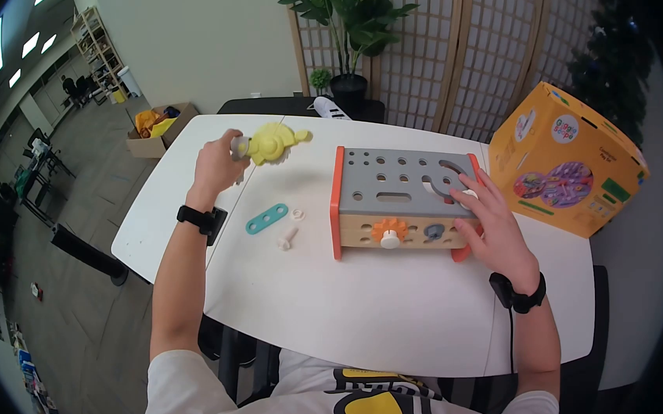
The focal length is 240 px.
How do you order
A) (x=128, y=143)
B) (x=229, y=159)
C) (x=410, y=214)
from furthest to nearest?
(x=128, y=143) → (x=229, y=159) → (x=410, y=214)

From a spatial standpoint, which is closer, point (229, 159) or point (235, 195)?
point (229, 159)

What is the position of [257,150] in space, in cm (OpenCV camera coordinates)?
(-13.8, -10.5, 42.4)

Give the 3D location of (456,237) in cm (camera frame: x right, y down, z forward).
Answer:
(20.2, 5.0, 35.1)

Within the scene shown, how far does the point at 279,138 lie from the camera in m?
0.411

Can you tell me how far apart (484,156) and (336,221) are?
1.661ft

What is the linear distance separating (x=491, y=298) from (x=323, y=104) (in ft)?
3.000

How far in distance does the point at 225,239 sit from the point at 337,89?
941 millimetres

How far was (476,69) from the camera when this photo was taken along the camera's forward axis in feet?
2.937

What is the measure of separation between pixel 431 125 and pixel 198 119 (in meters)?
1.197

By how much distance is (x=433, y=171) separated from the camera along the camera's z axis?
1.172 feet

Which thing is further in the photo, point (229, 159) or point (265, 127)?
point (265, 127)

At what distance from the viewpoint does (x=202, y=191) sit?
0.333m

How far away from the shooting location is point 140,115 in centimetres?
156.9

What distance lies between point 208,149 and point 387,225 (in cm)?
31.2

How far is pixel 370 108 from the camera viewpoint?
4.008ft

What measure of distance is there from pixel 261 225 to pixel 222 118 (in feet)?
1.653

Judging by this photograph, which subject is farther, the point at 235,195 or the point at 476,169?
the point at 235,195

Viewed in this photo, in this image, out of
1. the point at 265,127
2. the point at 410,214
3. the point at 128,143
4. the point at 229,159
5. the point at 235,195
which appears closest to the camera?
the point at 410,214

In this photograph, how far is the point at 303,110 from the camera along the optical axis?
1.103 metres

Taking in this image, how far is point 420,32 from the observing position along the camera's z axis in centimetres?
83.1

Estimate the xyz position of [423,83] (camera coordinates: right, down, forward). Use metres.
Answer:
(0.488, -0.635, 1.068)

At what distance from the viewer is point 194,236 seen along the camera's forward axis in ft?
1.051
